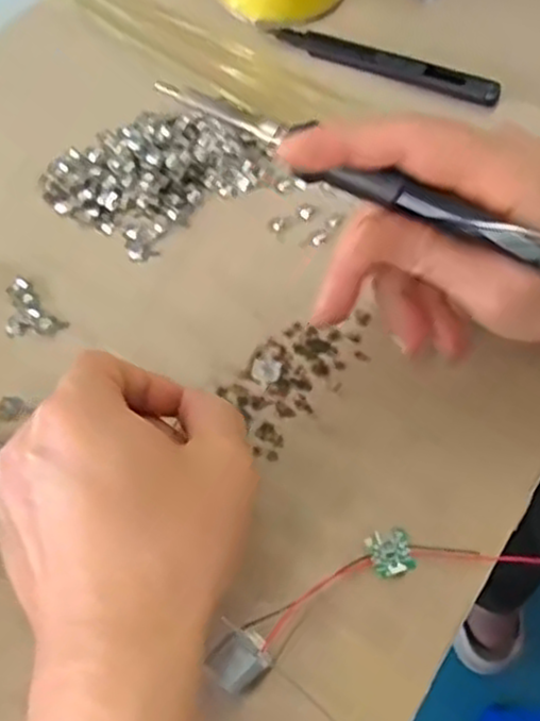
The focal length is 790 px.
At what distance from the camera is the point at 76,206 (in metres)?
0.44

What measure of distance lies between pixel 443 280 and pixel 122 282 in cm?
17.6

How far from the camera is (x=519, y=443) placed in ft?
1.16

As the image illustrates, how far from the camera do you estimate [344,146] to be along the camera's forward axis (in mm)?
295

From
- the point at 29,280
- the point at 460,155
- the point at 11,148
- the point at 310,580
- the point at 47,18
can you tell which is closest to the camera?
the point at 460,155

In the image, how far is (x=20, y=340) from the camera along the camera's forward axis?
1.303 ft

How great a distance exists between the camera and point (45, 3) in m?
0.53

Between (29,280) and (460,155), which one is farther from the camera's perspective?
(29,280)

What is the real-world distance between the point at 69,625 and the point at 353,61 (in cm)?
37.0

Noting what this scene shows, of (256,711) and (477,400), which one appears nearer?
(256,711)

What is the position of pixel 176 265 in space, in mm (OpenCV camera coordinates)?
(-47, -48, 418)

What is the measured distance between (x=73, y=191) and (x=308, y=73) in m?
0.15

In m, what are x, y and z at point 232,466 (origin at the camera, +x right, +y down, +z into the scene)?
(-0.013, 0.038, 0.280)

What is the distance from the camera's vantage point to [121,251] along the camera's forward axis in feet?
1.40

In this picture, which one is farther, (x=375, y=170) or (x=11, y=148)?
(x=11, y=148)

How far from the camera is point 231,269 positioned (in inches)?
16.34

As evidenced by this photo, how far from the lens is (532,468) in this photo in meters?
0.35

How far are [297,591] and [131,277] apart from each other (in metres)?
0.19

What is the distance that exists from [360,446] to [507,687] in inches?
28.77

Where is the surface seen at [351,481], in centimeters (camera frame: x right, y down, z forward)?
(3.6, 5.4, 34.6)

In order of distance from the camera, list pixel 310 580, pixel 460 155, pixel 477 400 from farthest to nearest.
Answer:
pixel 477 400 > pixel 310 580 > pixel 460 155

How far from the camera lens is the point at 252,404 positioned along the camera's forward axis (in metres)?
0.37

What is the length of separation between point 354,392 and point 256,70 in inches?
8.89
